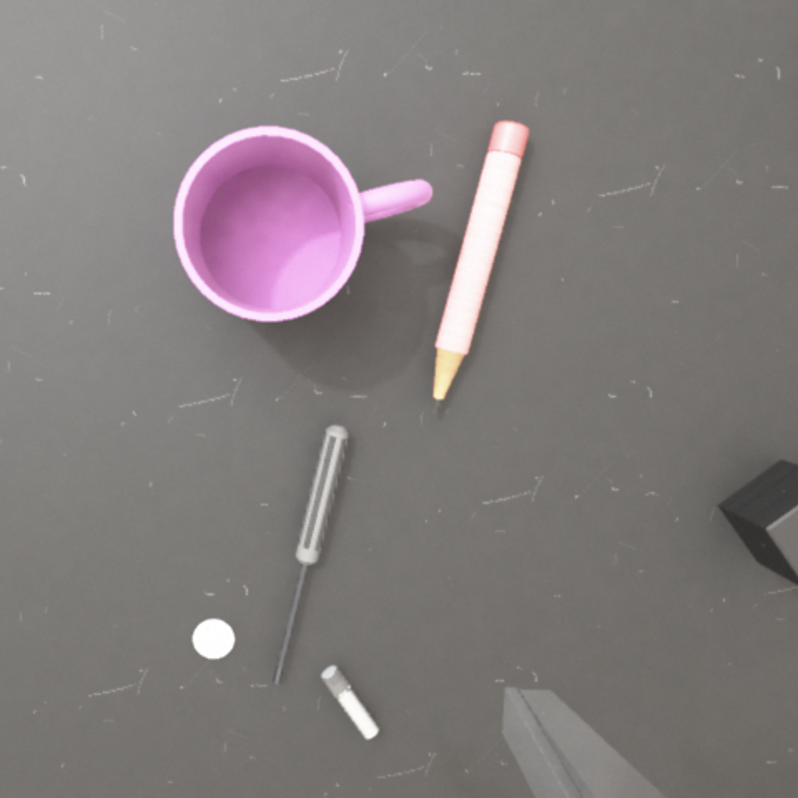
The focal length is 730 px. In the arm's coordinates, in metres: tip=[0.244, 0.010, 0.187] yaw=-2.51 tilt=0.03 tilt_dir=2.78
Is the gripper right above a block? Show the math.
Block: pixel (787, 522)
Going straight down, the gripper lands at: (258, 423)
Error right in the image ≈ 0.262 m
Error up in the image ≈ -0.039 m
Image right, in the arm's axes = (cos(yaw), sin(yaw)) = (cos(-2.51), sin(-2.51)) = (-0.807, -0.590)
Image up, in the arm's axes = (-sin(yaw), cos(yaw)) = (0.590, -0.807)
Move = error right × image right + error up × image up = 0.262 × (-0.807, -0.590) + (-0.039) × (0.590, -0.807) = (-0.234, -0.123) m
New position = tip + move = (0.244, 0.010) + (-0.234, -0.123) = (0.010, -0.113) m
Length of the move = √((-0.234)² + (-0.123)²) = 0.264 m
Lined up (within 0.02 m)? 0.264 ≥ 0.02, so no
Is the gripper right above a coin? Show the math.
Coin: pixel (213, 639)
Going straight down, the gripper lands at: (258, 423)
Error right in the image ≈ -0.024 m
Error up in the image ≈ -0.121 m
Image right, in the arm's axes = (cos(yaw), sin(yaw)) = (cos(-2.51), sin(-2.51)) = (-0.807, -0.590)
Image up, in the arm's axes = (-sin(yaw), cos(yaw)) = (0.590, -0.807)
Move = error right × image right + error up × image up = -0.024 × (-0.807, -0.590) + (-0.121) × (0.590, -0.807) = (-0.052, 0.112) m
New position = tip + move = (0.244, 0.010) + (-0.052, 0.112) = (0.192, 0.122) m
Length of the move = √((-0.052)² + 0.112²) = 0.123 m
Lined up (within 0.02 m)? 0.123 ≥ 0.02, so no
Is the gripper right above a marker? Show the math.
Marker: pixel (477, 251)
Going straight down, the gripper lands at: (258, 423)
Error right in the image ≈ 0.109 m
Error up in the image ≈ 0.091 m
Image right, in the arm's axes = (cos(yaw), sin(yaw)) = (cos(-2.51), sin(-2.51)) = (-0.807, -0.590)
Image up, in the arm's axes = (-sin(yaw), cos(yaw)) = (0.590, -0.807)
Move = error right × image right + error up × image up = 0.109 × (-0.807, -0.590) + 0.091 × (0.590, -0.807) = (-0.034, -0.138) m
New position = tip + move = (0.244, 0.010) + (-0.034, -0.138) = (0.210, -0.128) m
Length of the move = √((-0.034)² + (-0.138)²) = 0.142 m
Lined up (within 0.02 m)? 0.142 ≥ 0.02, so no
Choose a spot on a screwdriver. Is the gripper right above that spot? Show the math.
Screwdriver: pixel (315, 521)
Going straight down, the gripper lands at: (258, 423)
Error right in the image ≈ 0.030 m
Error up in the image ≈ -0.049 m
Image right, in the arm's axes = (cos(yaw), sin(yaw)) = (cos(-2.51), sin(-2.51)) = (-0.807, -0.590)
Image up, in the arm's axes = (-sin(yaw), cos(yaw)) = (0.590, -0.807)
Move = error right × image right + error up × image up = 0.030 × (-0.807, -0.590) + (-0.049) × (0.590, -0.807) = (-0.053, 0.022) m
New position = tip + move = (0.244, 0.010) + (-0.053, 0.022) = (0.191, 0.032) m
Length of the move = √((-0.053)² + 0.022²) = 0.057 m
Lined up (within 0.02 m)? 0.057 ≥ 0.02, so no
